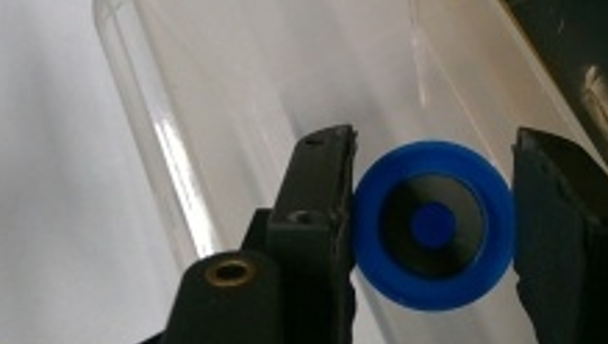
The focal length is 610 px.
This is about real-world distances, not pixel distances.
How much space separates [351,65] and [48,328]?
144mm

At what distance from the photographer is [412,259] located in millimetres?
85

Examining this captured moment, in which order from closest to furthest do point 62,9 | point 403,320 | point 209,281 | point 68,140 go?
point 209,281
point 403,320
point 68,140
point 62,9

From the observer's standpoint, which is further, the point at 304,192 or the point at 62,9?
the point at 62,9

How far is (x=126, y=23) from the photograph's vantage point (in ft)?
0.433

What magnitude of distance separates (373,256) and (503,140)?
0.471 ft

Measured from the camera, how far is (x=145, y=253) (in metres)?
0.229

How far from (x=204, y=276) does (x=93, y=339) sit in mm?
170

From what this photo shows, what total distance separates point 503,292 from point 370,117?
7.9 centimetres

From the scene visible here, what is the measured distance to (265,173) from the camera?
0.751 feet

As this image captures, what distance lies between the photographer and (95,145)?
0.246 meters

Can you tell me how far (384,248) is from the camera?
0.086 metres

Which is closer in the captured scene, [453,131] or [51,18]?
[453,131]

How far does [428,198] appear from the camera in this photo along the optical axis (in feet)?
0.279

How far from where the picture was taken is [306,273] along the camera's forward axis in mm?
74

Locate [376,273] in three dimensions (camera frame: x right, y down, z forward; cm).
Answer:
(1.0, 1.4, 8.6)

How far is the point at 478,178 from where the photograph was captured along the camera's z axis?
0.277 feet

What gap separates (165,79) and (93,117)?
135 mm

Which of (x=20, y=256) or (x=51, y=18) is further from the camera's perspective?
(x=51, y=18)

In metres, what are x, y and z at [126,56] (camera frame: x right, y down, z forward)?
(-0.037, -0.024, 0.131)

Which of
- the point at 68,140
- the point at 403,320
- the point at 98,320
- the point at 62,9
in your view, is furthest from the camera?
the point at 62,9

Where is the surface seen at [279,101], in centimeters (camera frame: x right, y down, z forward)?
(-0.9, -2.8, 23.7)
